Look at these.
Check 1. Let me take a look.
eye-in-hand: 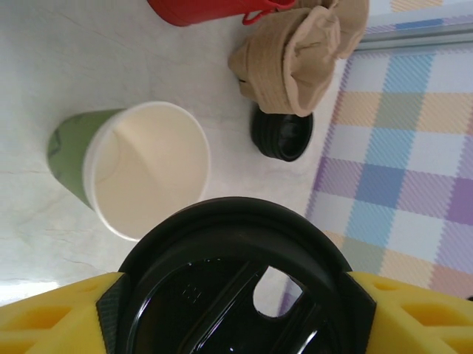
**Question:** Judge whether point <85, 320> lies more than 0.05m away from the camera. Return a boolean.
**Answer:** True

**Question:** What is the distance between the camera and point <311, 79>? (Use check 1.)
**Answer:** 0.371m.

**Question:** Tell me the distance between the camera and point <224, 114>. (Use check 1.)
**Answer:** 0.380m.

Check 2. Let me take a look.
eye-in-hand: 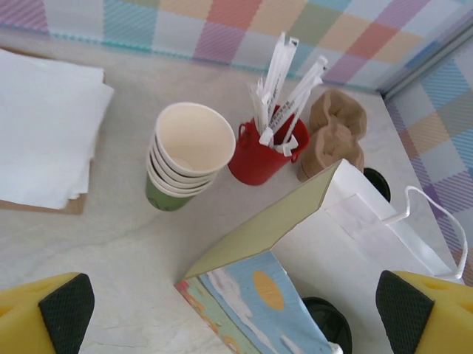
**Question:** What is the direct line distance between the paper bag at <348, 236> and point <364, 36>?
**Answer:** 0.561m.

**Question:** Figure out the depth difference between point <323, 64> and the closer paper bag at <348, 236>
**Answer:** 0.145m.

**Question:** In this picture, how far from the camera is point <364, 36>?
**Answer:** 0.651m.

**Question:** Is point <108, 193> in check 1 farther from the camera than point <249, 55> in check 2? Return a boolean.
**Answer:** False

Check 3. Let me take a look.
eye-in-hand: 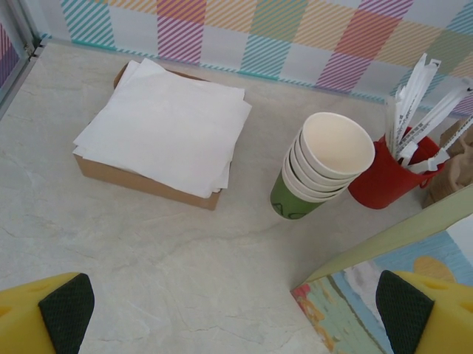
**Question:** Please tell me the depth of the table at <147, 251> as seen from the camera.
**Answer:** 0.397m.

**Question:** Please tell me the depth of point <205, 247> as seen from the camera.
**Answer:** 0.415m.

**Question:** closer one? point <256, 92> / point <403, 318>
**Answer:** Point <403, 318>.

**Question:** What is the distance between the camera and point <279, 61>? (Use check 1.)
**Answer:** 0.297m.

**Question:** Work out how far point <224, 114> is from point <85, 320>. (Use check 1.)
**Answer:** 0.336m.

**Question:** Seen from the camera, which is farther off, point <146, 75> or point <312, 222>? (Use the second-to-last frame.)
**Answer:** Point <146, 75>.

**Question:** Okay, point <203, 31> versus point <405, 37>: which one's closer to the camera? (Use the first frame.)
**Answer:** Point <203, 31>.

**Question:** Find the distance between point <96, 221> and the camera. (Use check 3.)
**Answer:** 0.404m.

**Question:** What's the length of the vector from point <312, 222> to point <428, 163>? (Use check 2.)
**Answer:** 0.666m.

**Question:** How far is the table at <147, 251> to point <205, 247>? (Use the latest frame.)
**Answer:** 0.080m.

